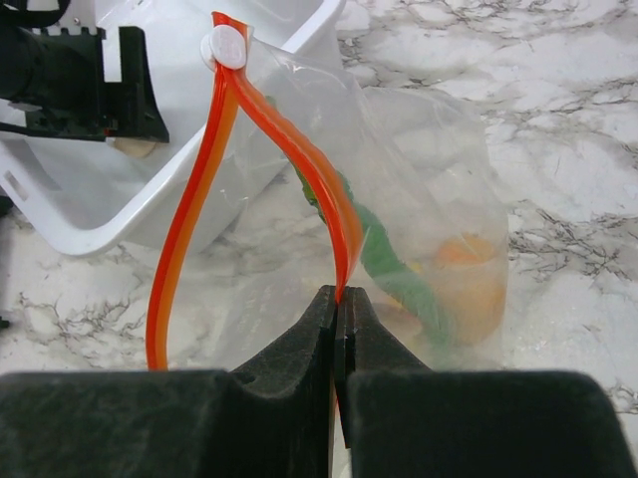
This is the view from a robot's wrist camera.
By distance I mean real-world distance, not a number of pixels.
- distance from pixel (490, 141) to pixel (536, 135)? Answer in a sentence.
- The estimated distance from pixel (536, 135) to pixel (490, 141) is 1.7 in.
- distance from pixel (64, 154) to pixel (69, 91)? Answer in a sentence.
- The estimated distance from pixel (69, 91) to pixel (64, 154) is 4.1 in.
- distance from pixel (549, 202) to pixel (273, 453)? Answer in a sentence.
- The estimated distance from pixel (273, 453) to pixel (549, 202) is 15.9 in.
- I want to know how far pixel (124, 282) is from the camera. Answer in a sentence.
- Measured from the camera, pixel (124, 282) is 19.5 in away.
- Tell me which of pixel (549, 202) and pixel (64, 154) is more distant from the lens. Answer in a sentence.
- Of the pair pixel (549, 202) and pixel (64, 154), the one farther out is pixel (64, 154).
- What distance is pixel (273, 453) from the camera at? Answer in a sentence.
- Pixel (273, 453) appears at a camera distance of 2.1 in.
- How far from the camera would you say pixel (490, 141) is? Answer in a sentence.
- Pixel (490, 141) is at a depth of 16.5 in.
